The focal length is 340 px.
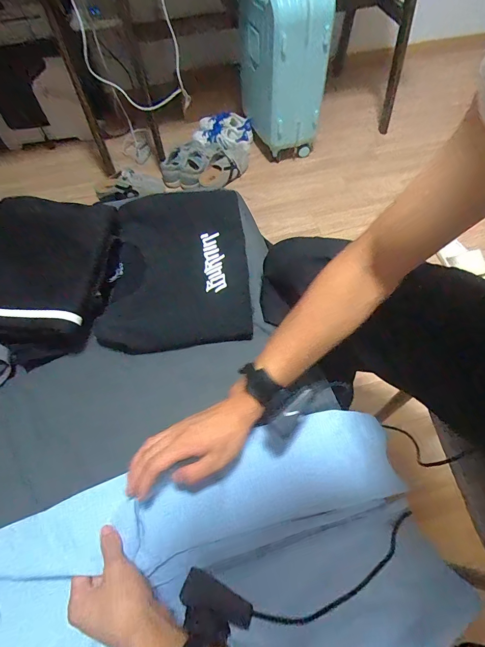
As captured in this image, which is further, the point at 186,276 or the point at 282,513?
the point at 186,276

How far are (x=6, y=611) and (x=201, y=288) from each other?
51.1 centimetres

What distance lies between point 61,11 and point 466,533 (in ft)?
6.560

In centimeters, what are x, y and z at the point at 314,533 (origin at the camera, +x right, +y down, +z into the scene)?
(9.4, 27.3, 44.3)

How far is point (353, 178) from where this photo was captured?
1.387 m

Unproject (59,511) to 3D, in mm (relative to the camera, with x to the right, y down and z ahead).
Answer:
(-242, 248, 450)

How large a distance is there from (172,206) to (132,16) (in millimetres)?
1090

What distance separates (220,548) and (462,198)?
1.580ft

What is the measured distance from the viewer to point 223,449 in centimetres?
42.5

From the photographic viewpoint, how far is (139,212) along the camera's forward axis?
2.240ft

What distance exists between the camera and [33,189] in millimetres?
1600

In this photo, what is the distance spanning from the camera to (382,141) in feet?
4.804

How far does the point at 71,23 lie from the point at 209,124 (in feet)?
1.945

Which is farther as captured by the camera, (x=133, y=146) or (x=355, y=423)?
(x=133, y=146)

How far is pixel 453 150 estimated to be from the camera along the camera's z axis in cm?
30.2

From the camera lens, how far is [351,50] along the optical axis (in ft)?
5.243

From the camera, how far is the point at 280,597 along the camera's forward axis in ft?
1.319

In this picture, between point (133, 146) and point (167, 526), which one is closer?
point (167, 526)

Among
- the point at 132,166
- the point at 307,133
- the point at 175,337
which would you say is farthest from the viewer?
the point at 132,166

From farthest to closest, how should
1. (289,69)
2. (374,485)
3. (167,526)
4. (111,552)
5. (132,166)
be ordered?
(132,166), (289,69), (374,485), (167,526), (111,552)

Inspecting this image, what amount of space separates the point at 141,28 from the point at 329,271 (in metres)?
1.529

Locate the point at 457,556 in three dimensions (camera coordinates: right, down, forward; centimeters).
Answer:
(45.7, 49.6, 72.5)

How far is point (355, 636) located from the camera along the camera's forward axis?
0.396m
